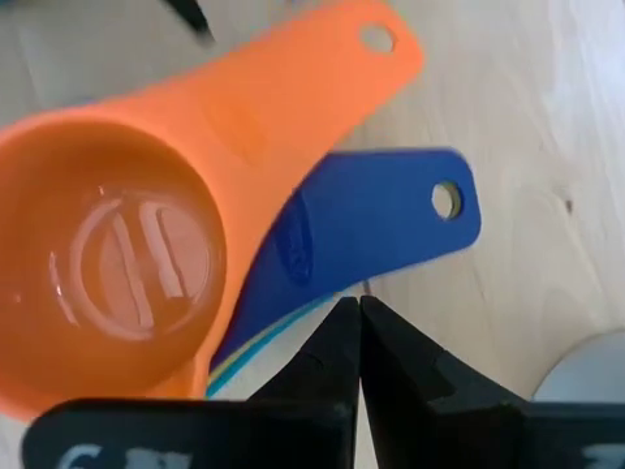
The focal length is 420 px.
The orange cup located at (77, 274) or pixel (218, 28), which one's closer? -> the orange cup located at (77, 274)
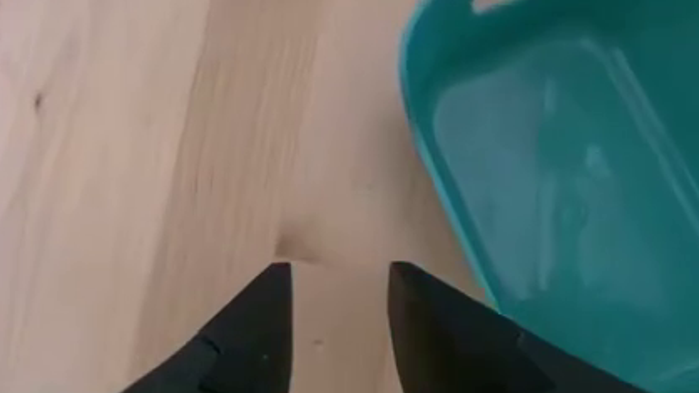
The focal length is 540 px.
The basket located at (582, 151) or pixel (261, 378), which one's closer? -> pixel (261, 378)
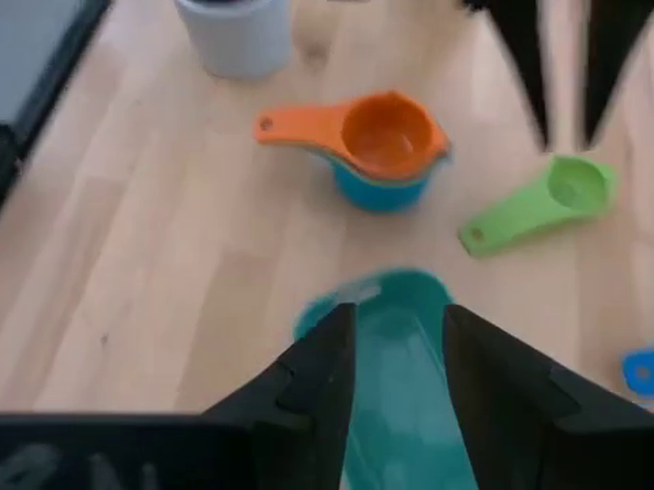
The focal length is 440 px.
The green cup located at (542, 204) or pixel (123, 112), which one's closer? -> the green cup located at (542, 204)
